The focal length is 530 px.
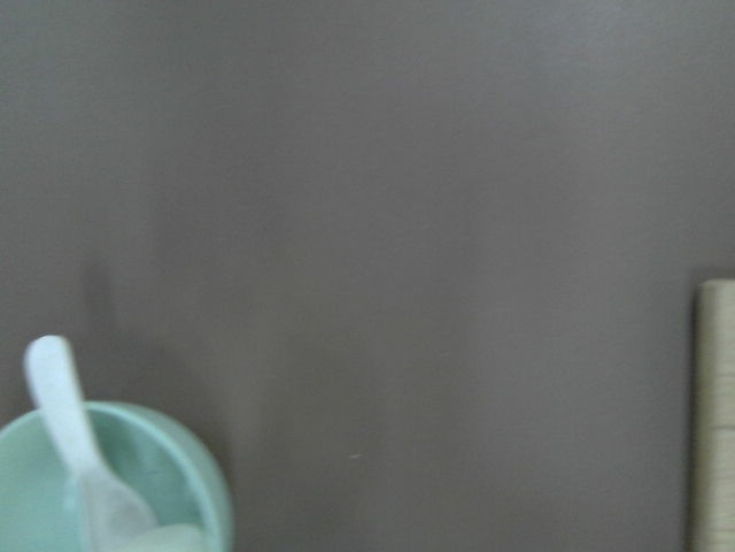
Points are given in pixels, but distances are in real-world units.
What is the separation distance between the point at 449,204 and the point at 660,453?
157mm

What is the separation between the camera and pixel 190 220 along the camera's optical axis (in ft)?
0.959

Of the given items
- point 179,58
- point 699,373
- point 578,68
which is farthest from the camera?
point 179,58

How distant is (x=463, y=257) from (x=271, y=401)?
0.126 m

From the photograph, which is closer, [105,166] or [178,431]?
[178,431]

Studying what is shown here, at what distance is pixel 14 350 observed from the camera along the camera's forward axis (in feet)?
1.005

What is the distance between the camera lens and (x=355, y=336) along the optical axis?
0.908 ft

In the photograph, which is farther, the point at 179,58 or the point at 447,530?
the point at 179,58

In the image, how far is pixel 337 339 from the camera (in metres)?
0.278

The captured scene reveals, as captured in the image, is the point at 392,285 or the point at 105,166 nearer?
the point at 392,285

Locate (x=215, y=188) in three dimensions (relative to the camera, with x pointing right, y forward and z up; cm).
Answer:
(-8.4, 29.1, 4.7)

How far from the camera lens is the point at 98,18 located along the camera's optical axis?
0.304m

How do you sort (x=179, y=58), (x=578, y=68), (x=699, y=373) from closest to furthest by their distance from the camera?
(x=699, y=373) < (x=578, y=68) < (x=179, y=58)

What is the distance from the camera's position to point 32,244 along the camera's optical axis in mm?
306

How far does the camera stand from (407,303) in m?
0.273

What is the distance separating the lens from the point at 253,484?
283mm

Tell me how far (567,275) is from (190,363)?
204 mm

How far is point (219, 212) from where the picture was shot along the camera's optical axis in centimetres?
29.0

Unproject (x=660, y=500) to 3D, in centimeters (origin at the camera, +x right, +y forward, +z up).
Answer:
(13.9, 25.1, -10.8)

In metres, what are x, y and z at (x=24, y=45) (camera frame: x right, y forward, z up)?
(-0.203, 0.311, 0.135)

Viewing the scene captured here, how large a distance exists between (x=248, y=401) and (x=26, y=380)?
134mm

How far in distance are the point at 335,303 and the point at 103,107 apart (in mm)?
175

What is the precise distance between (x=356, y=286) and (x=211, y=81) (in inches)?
5.48
